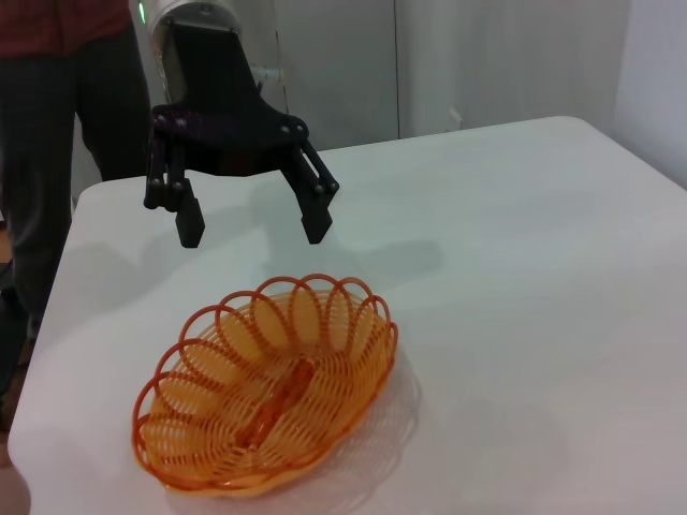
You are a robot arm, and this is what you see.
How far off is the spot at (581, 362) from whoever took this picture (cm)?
~46.4 cm

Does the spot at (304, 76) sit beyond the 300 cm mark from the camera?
no

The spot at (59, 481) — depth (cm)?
~39.6 cm

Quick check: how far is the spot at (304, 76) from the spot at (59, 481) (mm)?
~1785 mm

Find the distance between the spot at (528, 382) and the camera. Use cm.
~44.9 cm

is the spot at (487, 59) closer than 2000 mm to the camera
yes

